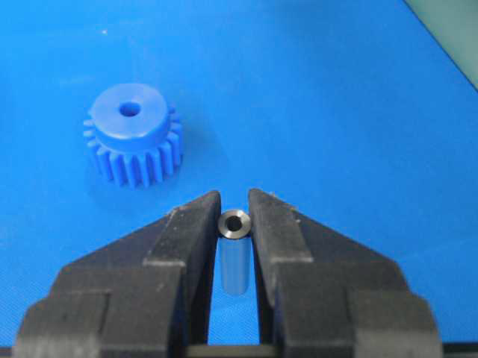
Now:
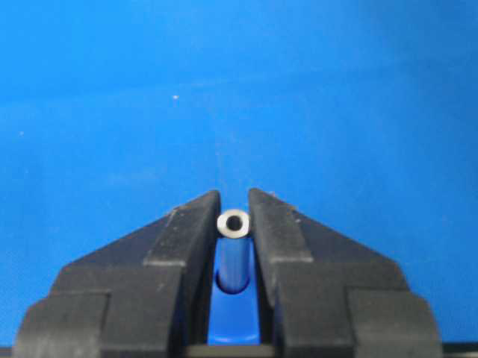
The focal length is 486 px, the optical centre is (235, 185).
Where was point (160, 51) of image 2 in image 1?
[98, 11]
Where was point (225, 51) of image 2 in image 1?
[144, 10]
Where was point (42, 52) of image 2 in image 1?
[12, 13]
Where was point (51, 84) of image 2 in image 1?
[19, 32]
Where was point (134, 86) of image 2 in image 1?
[78, 33]
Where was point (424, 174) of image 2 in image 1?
[273, 78]
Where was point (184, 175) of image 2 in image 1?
[111, 82]
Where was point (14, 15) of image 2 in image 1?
out of view
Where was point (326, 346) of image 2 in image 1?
on the gripper
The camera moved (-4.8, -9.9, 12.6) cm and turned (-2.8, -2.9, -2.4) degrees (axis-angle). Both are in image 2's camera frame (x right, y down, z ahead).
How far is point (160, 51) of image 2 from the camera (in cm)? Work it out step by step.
In image 1: (98, 11)
Lens distortion: small
Without the rotation = (98, 11) rotated by (2.8, 2.9, 2.4) degrees = (130, -19)
Disparity in y = -19 - 51 = -70 px
Pixels from centre = -19 - 185 = -204 px
Depth = (focal length * move down - pixels from centre * move ahead) / disparity = (486 * (-9.9) - (-204) * 12.6) / (-70) = (-4811.4 - (-2570.4)) / (-70) = -2241 / (-70) = 32.0 cm
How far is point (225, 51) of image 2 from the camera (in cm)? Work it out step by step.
In image 1: (144, 10)
Lens distortion: small
Without the rotation = (144, 10) rotated by (2.8, 2.9, 2.4) degrees = (176, -19)
Disparity in y = -19 - 51 = -70 px
Pixels from centre = -19 - 185 = -204 px
Depth = (focal length * move down - pixels from centre * move ahead) / disparity = (486 * (-9.9) - (-204) * 12.6) / (-70) = (-4811.4 - (-2570.4)) / (-70) = -2241 / (-70) = 32.0 cm
